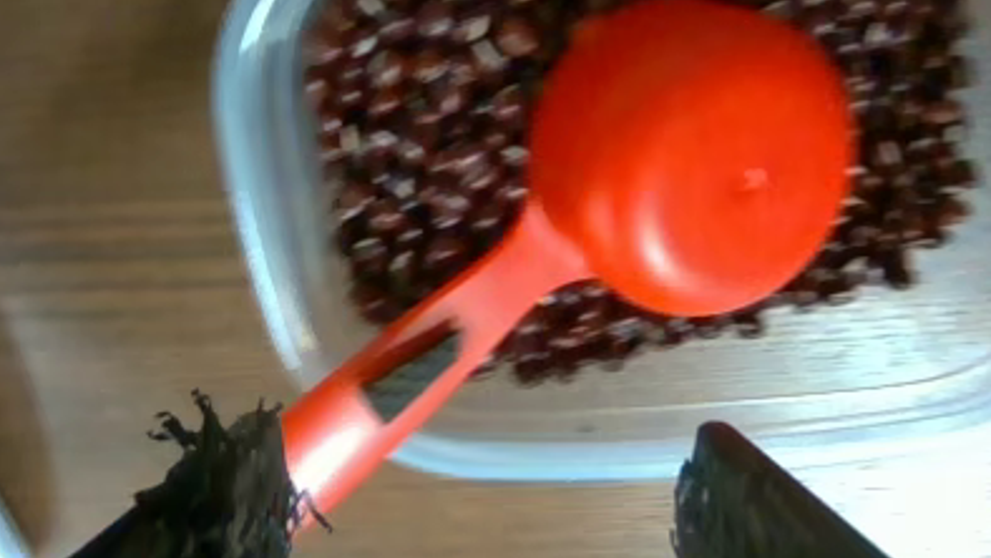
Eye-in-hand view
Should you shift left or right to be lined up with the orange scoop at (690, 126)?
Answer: I'd say right.
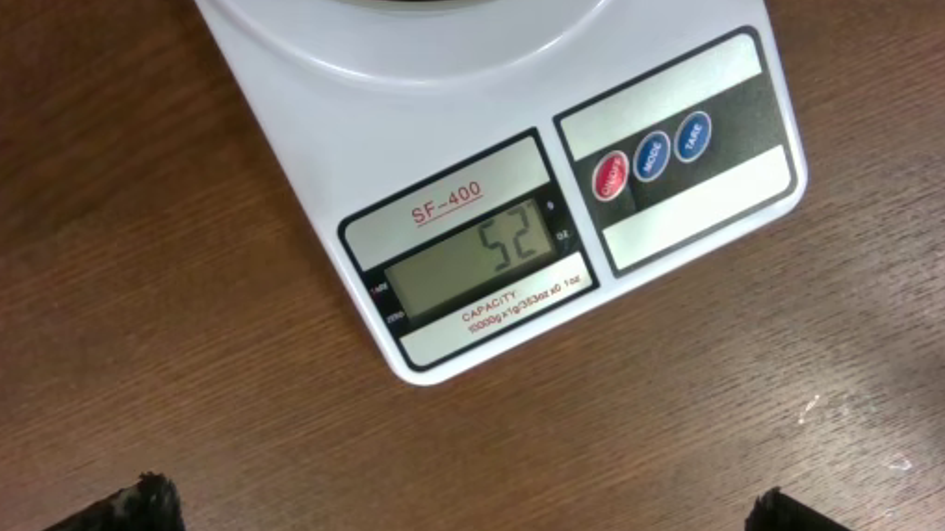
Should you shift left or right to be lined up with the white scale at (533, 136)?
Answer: I'd say right.
